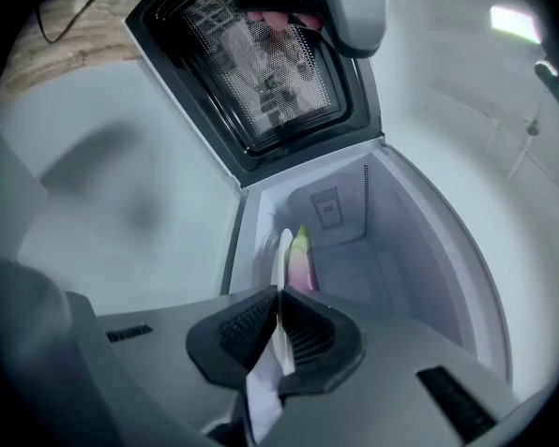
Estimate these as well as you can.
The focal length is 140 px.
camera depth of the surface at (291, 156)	19.5 cm
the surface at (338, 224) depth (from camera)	35.0 cm
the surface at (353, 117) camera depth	14.4 cm
